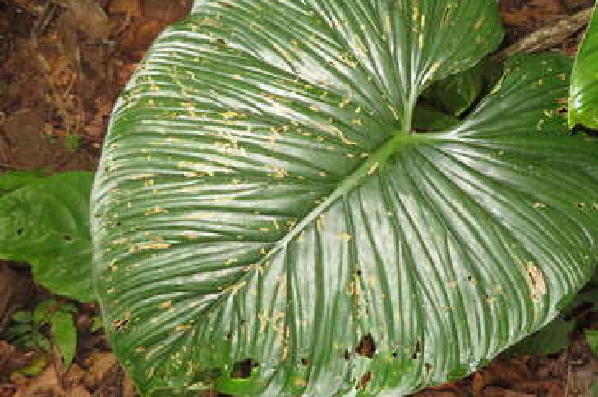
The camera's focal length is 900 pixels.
Q1. Of the large green leaf at (339, 181) and the dry stick at (549, 35), which lies nearer to the camera?
A1. It looks like the large green leaf is nearer.

